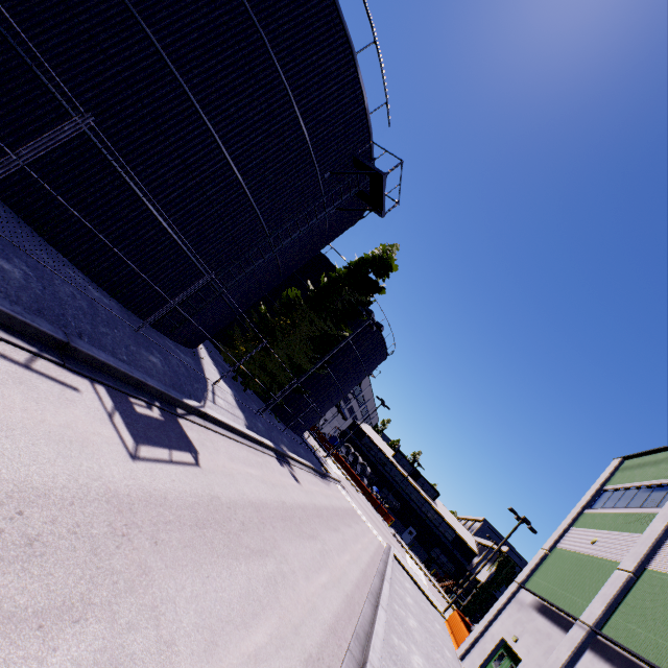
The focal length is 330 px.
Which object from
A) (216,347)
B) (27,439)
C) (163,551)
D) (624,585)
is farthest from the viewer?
(216,347)

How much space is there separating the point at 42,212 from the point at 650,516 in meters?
25.0

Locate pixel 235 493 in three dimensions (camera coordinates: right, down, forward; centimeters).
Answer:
(-250, 404, 847)

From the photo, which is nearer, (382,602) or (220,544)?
(220,544)

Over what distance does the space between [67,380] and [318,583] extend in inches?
307

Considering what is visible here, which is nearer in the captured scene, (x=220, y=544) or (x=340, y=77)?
(x=220, y=544)

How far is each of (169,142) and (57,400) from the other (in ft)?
29.1

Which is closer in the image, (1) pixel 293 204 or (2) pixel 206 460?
(2) pixel 206 460

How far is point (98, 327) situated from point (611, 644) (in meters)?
18.4

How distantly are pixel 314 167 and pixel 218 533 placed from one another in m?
13.0

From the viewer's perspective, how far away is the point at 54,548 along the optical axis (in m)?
3.34

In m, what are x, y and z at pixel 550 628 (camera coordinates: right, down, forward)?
(8.98, 12.22, 13.84)

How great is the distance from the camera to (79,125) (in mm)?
6902

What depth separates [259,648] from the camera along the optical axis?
16.0 ft

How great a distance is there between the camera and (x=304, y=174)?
44.5ft

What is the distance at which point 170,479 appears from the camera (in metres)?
6.24

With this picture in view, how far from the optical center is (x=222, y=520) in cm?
683

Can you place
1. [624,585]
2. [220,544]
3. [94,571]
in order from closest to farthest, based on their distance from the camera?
[94,571] < [220,544] < [624,585]

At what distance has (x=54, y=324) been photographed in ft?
23.1

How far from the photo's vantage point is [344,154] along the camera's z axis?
14.3 meters

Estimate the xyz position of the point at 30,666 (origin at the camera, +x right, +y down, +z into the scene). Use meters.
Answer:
(-2.27, 2.49, 2.51)

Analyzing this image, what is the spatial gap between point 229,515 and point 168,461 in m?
1.81

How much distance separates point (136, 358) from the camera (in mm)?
9758
